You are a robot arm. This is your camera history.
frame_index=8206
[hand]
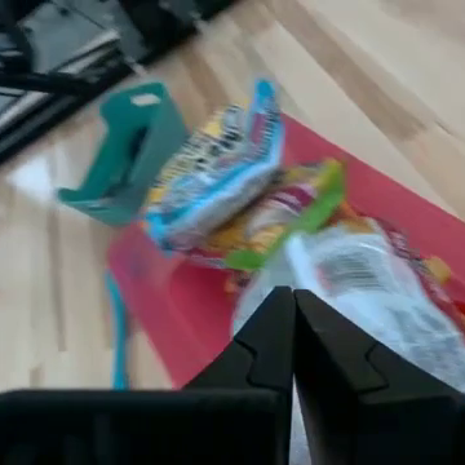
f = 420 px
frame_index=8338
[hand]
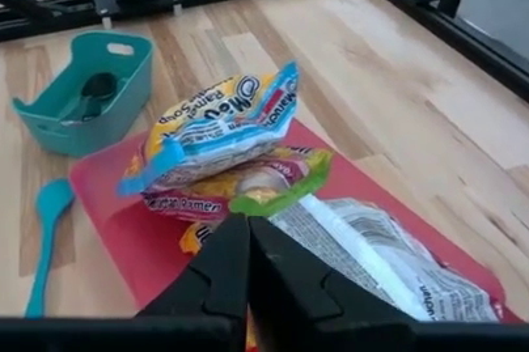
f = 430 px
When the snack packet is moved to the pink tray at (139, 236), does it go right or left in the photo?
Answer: Left
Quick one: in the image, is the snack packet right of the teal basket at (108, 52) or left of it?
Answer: Right
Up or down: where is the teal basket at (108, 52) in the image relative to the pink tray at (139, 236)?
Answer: Up
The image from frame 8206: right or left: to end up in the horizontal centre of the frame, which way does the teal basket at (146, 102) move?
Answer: Right
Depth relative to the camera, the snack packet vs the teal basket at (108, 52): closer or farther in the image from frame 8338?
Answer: Closer
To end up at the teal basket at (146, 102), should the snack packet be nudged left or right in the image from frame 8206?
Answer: Left
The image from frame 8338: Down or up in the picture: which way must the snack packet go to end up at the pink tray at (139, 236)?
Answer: Down
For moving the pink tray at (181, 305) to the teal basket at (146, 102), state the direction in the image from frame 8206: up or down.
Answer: Up
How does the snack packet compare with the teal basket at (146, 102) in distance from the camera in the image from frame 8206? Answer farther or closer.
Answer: Closer
